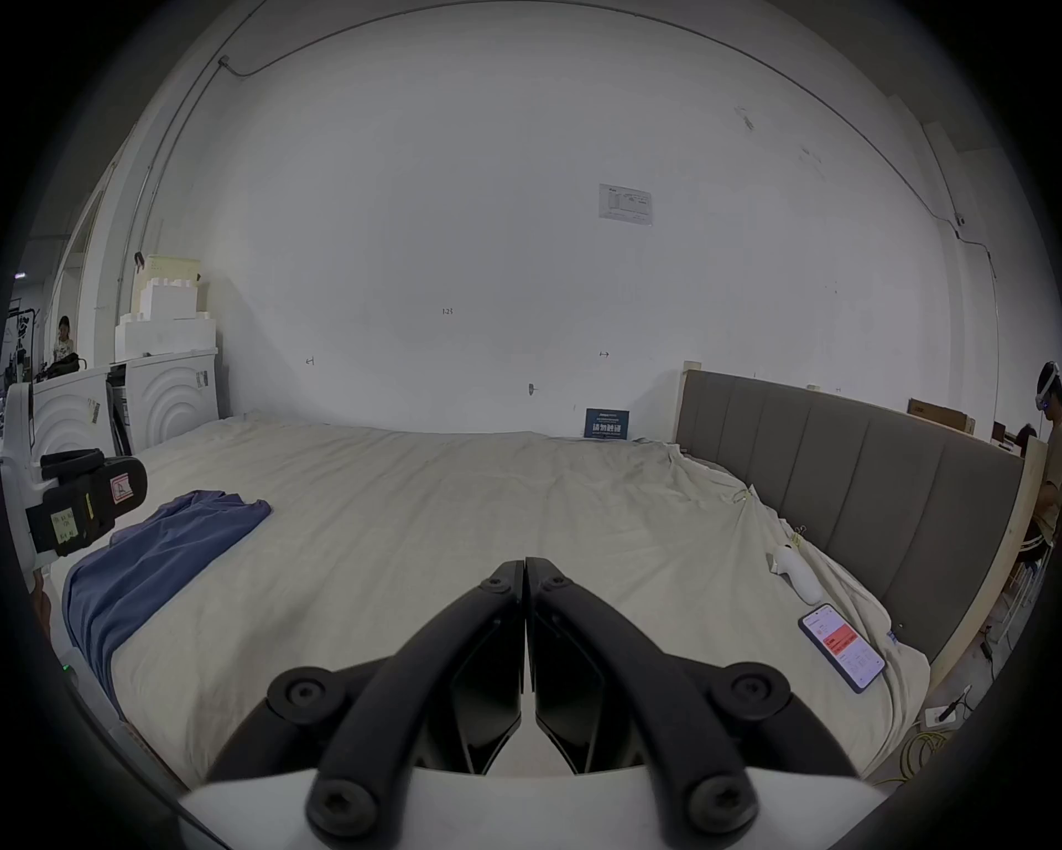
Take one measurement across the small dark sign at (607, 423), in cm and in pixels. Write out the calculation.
True size ≈ 17.4 cm
Opposite edges: (585, 422), (627, 425)
Size in the image = √((627 - 585)² + (425 - 422)²) = 42 px
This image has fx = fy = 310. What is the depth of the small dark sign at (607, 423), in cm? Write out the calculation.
Distance from the camera = focal length × true size / size in the image = 310 × 17.4 / 42 = 128.4 cm
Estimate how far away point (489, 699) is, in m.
0.07
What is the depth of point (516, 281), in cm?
109.8
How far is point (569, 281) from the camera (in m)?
1.10
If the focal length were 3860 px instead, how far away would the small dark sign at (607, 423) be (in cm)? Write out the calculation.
Distance from the camera = focal length × true size / size in the image = 3860 × 17.4 / 42 = 1599.1 cm
